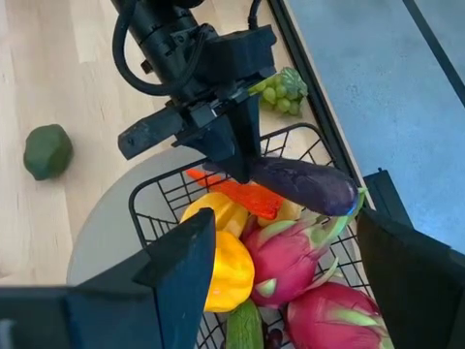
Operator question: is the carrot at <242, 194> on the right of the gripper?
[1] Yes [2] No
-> 2
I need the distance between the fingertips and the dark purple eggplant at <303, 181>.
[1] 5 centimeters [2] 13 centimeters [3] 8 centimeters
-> 2
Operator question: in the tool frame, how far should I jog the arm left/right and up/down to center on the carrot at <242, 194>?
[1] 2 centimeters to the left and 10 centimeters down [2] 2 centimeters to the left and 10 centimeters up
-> 1
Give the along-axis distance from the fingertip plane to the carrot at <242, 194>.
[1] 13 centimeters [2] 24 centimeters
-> 2
